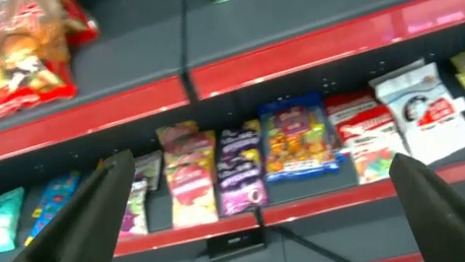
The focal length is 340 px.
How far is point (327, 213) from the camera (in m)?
1.122
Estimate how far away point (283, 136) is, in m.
0.802
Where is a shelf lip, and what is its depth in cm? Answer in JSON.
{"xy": [446, 9], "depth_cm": 37.9}
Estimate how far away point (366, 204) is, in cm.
110.6
